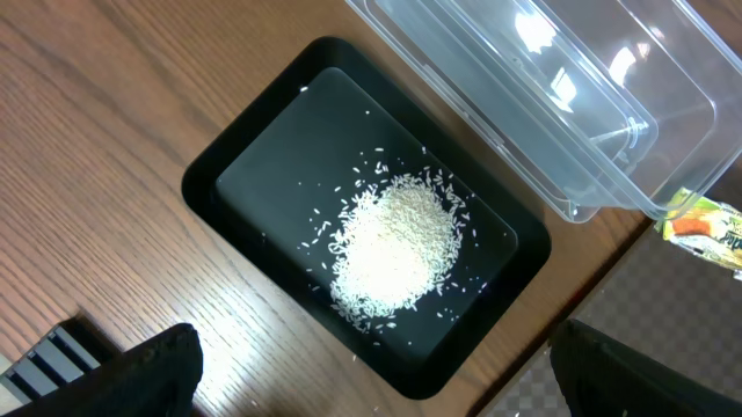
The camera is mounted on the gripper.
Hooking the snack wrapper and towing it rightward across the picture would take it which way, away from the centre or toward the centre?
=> away from the centre
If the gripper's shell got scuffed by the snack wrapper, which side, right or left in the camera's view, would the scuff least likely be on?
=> left
